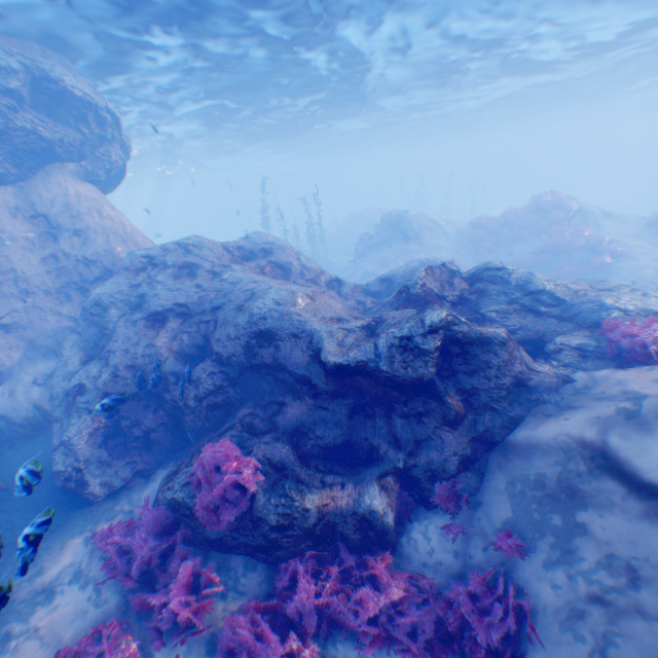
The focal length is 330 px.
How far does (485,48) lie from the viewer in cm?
1817

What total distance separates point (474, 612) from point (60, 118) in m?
18.2

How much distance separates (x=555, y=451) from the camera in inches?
211

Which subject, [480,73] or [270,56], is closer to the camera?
[270,56]

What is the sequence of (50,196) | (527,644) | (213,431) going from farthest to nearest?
(50,196) > (213,431) > (527,644)

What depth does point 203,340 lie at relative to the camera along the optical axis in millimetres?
8773

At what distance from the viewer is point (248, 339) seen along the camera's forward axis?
7.69m

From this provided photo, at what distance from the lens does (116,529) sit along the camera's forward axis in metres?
5.84

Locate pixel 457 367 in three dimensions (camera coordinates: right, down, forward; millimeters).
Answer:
(2505, 754, 6438)

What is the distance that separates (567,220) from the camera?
71.1 feet

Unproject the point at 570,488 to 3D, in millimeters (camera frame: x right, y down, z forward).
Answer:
(3610, 2394, 4926)

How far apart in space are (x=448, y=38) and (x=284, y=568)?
22.2m

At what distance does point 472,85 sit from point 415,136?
21.9 m

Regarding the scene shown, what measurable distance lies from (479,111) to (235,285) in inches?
1511

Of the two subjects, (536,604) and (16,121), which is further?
(16,121)

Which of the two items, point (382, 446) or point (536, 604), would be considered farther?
point (382, 446)

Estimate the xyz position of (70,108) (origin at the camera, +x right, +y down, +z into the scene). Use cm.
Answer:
(-947, -808, 1205)

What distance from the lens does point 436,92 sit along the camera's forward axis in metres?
25.2

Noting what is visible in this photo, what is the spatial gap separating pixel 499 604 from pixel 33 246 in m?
15.8

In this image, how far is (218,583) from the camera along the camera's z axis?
535 cm

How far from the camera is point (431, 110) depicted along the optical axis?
3117 centimetres

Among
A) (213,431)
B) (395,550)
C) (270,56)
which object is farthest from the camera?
(270,56)

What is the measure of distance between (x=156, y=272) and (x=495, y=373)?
9.77 metres
